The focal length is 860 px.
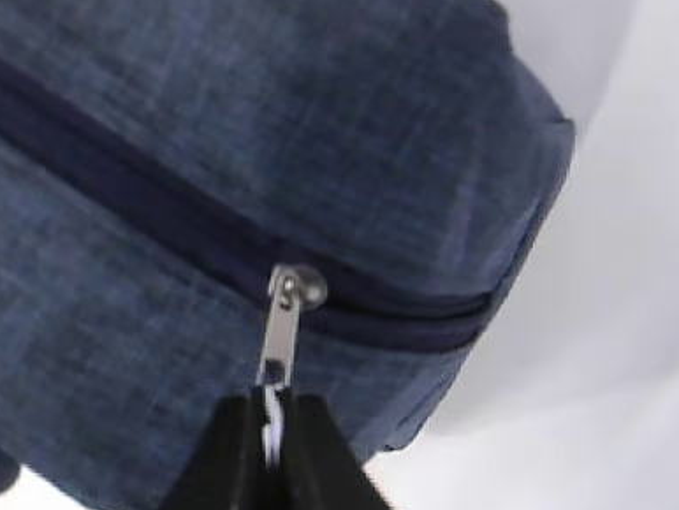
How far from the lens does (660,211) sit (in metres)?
0.321

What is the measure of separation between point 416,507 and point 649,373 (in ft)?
0.321

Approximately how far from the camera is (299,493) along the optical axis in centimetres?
9.0

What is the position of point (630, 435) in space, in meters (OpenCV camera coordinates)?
(0.104, 0.065, 0.319)

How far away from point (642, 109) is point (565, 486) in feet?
0.457

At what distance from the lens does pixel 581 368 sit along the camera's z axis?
32.2cm

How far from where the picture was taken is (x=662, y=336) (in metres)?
0.319

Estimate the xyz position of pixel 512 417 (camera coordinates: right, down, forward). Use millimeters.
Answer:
(64, 60, 325)

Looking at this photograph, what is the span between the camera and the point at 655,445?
12.52 inches

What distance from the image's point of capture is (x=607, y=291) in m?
0.322

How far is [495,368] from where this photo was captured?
326 millimetres

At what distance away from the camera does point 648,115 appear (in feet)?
1.061

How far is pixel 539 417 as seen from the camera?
1.061ft

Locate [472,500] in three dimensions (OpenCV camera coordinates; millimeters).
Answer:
(49, 91, 325)

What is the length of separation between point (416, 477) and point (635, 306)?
0.333ft

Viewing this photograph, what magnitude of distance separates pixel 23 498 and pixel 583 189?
255 mm

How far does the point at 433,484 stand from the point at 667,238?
123mm
